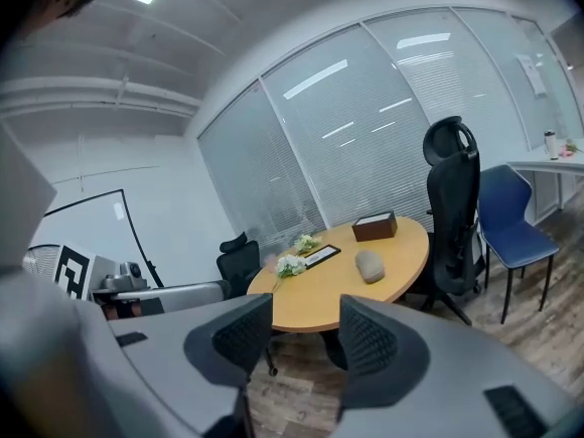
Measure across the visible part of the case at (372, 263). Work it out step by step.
Real size: about 8.3 cm
Edges: (358, 270), (381, 259)
Size in pixels = sqrt((381 - 358)^2 + (270 - 259)^2) = 25 px
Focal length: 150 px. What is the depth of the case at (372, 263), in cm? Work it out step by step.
Distance = focal length * real size / size in pixels = 150 * 8.3 / 25 = 49.8 cm
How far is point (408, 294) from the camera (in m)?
1.070
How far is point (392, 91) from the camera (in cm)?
86.0
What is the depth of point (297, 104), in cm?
113.6
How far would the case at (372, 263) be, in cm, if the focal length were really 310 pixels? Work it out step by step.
Distance = focal length * real size / size in pixels = 310 * 8.3 / 25 = 102.9 cm
